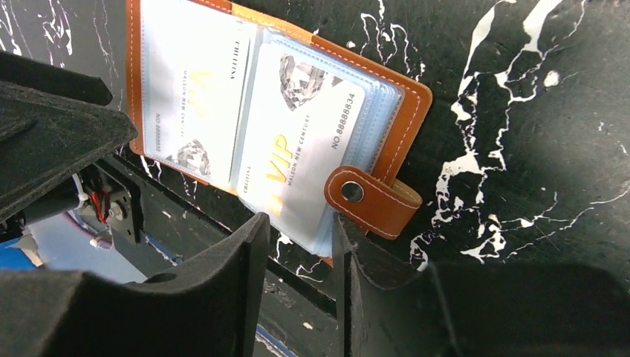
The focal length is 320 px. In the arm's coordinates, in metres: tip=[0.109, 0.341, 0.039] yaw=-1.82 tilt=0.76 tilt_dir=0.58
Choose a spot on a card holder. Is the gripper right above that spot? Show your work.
Card holder: at (313, 137)
Where the gripper would land: (309, 212)
Offset right in the picture: about 0.002 m
Offset up in the picture: about 0.038 m
Picture right, in the arm's axes = (cos(yaw), sin(yaw)) = (cos(-1.82), sin(-1.82)) = (-0.247, -0.969)
Picture up, in the arm's axes = (-sin(yaw), cos(yaw)) = (0.969, -0.247)
Move = offset right * picture right + offset up * picture up = 0.002 * (-0.247, -0.969) + 0.038 * (0.969, -0.247) = (0.036, -0.011) m
New position = tip + move = (0.109, 0.341) + (0.036, -0.011) = (0.145, 0.330) m
Distance to move = sqrt(0.036^2 + (-0.011)^2) = 0.038 m
Lined up (within 0.02 m)? 0.038 >= 0.02, so no
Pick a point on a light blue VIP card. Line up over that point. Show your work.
Light blue VIP card: at (322, 105)
Where the gripper would land: (309, 212)
Offset right in the picture: about 0.007 m
Offset up in the picture: about 0.051 m
Picture right, in the arm's axes = (cos(yaw), sin(yaw)) = (cos(-1.82), sin(-1.82)) = (-0.247, -0.969)
Picture up, in the arm's axes = (-sin(yaw), cos(yaw)) = (0.969, -0.247)
Move = offset right * picture right + offset up * picture up = 0.007 * (-0.247, -0.969) + 0.051 * (0.969, -0.247) = (0.048, -0.019) m
New position = tip + move = (0.109, 0.341) + (0.048, -0.019) = (0.157, 0.322) m
Distance to move = sqrt(0.048^2 + (-0.019)^2) = 0.052 m
Lined up already (within 0.02 m)? 0.052 >= 0.02, so no
